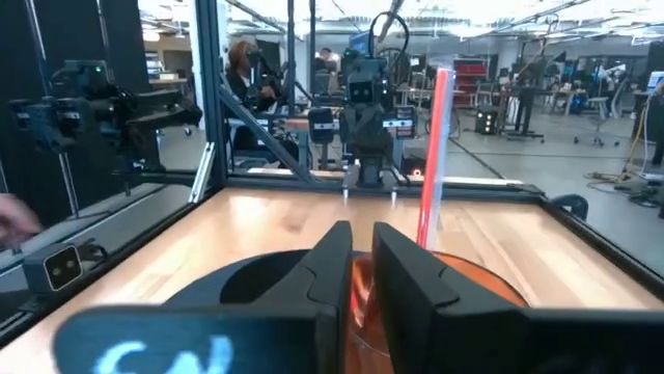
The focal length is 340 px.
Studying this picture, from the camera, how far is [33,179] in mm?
2103

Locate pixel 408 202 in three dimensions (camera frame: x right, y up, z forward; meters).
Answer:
(0.166, -0.036, 0.721)

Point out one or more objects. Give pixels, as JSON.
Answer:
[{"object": "tumbler", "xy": [483, 278]}]

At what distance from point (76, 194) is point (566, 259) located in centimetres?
294.8

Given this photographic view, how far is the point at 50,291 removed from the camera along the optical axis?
0.369 meters

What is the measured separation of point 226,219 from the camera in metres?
0.624

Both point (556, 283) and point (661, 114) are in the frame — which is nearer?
point (556, 283)

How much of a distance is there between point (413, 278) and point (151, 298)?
414 mm

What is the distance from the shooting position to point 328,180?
798mm

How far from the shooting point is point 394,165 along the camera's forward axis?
73.6cm

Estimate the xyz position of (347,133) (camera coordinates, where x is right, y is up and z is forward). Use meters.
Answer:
(0.029, 0.091, 0.595)

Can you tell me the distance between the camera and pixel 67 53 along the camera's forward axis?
2305 mm

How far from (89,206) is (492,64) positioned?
4.758 m

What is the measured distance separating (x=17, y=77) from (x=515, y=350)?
2.784 m

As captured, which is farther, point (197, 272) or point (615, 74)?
point (615, 74)

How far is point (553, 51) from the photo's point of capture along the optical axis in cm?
438.7

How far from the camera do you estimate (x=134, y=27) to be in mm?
2956

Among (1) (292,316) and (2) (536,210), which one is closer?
(1) (292,316)
